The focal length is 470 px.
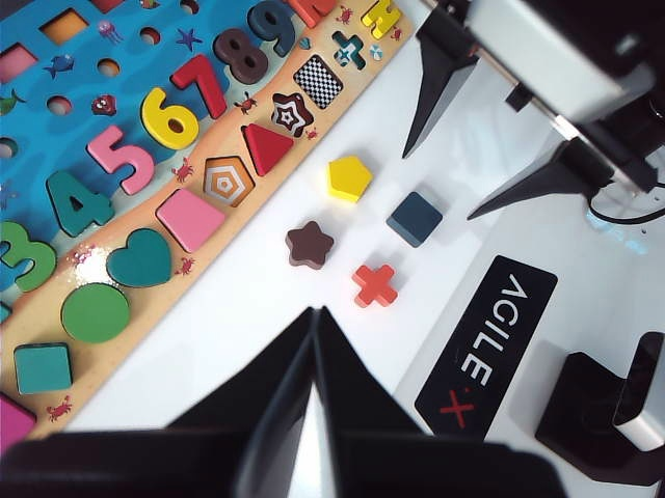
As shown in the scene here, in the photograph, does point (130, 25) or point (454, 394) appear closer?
point (130, 25)

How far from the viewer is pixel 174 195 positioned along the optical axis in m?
0.364

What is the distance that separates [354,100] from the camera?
465 mm

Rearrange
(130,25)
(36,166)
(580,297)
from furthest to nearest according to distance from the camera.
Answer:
(580,297), (130,25), (36,166)

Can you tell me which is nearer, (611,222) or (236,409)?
(236,409)

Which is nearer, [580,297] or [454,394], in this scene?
[454,394]

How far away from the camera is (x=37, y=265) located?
319mm

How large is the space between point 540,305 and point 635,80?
352 millimetres

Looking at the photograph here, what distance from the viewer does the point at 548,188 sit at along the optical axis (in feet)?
0.904

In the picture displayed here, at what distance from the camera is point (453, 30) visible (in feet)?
0.817

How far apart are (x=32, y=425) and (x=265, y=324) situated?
6.53 inches

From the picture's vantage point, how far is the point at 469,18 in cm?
19.6

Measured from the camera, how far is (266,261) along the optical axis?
0.389 m

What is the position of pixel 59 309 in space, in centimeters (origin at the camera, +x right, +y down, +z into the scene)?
(-19.2, 4.1, 32.3)

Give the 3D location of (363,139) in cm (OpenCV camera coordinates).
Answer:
(2.1, -10.7, 45.4)

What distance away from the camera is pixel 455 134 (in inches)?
19.29

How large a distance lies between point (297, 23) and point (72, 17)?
7.63 inches

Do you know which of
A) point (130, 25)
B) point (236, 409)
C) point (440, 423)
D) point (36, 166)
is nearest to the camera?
point (236, 409)

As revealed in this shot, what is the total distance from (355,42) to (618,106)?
351 millimetres

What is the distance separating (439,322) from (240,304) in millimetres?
182

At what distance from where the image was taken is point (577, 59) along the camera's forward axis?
0.568ft

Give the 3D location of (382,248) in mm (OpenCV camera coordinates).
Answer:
(38, -2, 427)

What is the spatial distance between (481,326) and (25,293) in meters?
0.380
